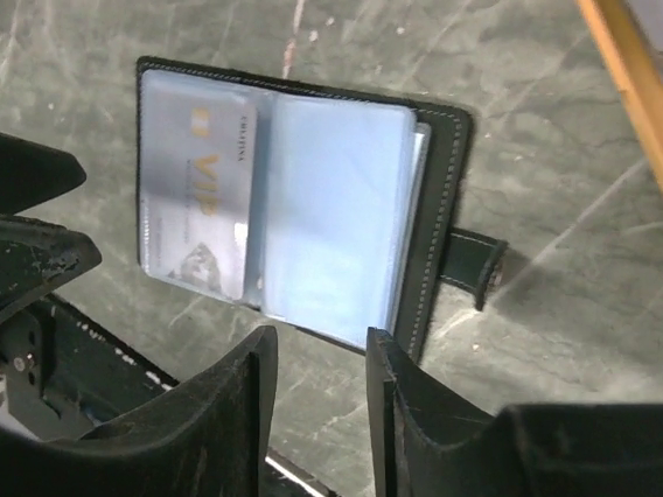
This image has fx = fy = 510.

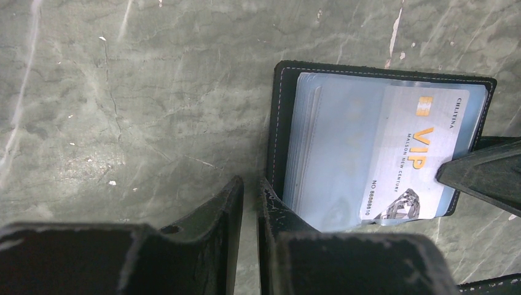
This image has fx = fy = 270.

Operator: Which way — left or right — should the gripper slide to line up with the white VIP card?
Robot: right
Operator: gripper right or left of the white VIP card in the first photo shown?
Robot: right
